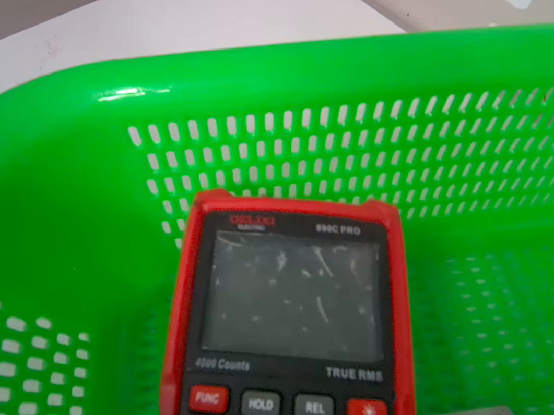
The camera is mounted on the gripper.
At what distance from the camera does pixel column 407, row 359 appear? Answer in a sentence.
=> The z-distance from the camera to pixel column 407, row 359 is 11 centimetres.
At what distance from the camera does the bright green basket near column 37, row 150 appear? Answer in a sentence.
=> The z-distance from the camera to the bright green basket near column 37, row 150 is 12 centimetres.
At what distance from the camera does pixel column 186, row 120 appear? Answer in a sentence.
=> The z-distance from the camera to pixel column 186, row 120 is 13 centimetres.
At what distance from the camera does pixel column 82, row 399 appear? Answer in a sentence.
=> The z-distance from the camera to pixel column 82, row 399 is 14 centimetres.
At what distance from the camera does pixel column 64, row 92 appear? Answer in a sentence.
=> The z-distance from the camera to pixel column 64, row 92 is 12 centimetres.
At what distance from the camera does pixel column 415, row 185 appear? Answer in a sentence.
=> The z-distance from the camera to pixel column 415, row 185 is 17 centimetres.
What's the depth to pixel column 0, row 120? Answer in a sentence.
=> The distance from the camera to pixel column 0, row 120 comes out to 12 centimetres.
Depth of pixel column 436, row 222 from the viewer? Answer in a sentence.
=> The picture puts pixel column 436, row 222 at a depth of 19 centimetres.
